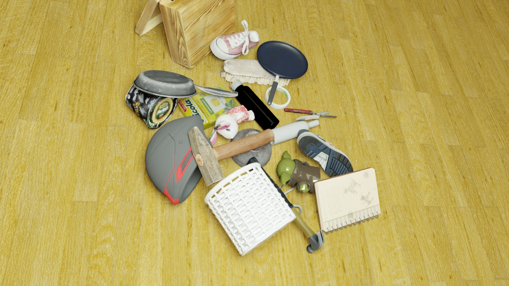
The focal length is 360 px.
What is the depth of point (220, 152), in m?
1.044
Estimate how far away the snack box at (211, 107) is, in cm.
122.9
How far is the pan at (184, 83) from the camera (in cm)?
114.0
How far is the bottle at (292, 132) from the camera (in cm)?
126.1
